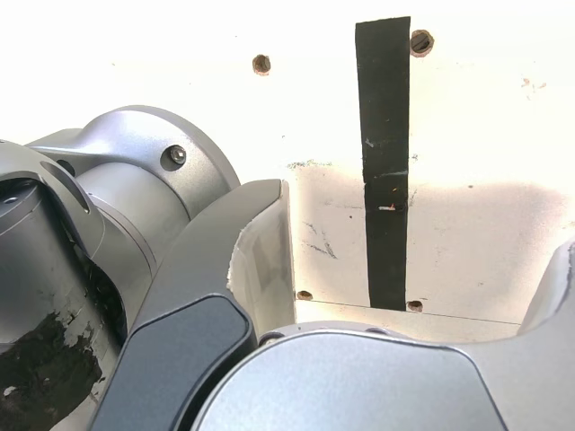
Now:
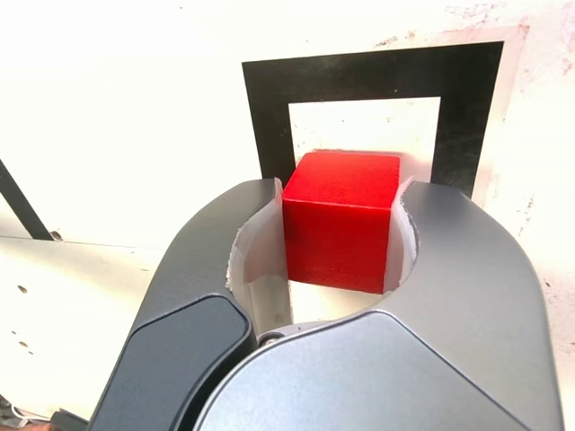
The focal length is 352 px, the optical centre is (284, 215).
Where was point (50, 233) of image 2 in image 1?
[408, 302]
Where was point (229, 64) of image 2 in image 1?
out of view
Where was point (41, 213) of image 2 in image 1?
[415, 279]
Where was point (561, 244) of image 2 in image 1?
out of view
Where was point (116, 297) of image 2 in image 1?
hidden
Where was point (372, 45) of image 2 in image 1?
out of view
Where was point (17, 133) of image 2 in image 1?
[469, 184]
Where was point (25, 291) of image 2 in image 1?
hidden
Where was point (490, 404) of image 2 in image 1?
on the gripper
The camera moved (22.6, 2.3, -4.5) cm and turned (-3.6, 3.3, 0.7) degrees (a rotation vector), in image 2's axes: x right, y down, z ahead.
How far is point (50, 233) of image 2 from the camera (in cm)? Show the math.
Same point in image 1: (408, 302)
Lens distortion: small
Without the rotation = (408, 302) rotated by (3.6, -3.3, -0.7) degrees = (385, 276)
Disparity in x = 385 − 50 = 335 px
Pixels from centre = 385 − 284 = 101 px
Depth = (focal length × move right − pixels from centre × move ahead) / disparity = (352 × 22.6 − 101 × (-4.5)) / 335 = (7955.2 − (-454.5)) / 335 = 8409.7 / 335 = 25.1 cm
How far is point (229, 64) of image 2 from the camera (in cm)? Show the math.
Same point in image 1: out of view, so can't triangulate
Estimated depth ≈ 14.9 cm
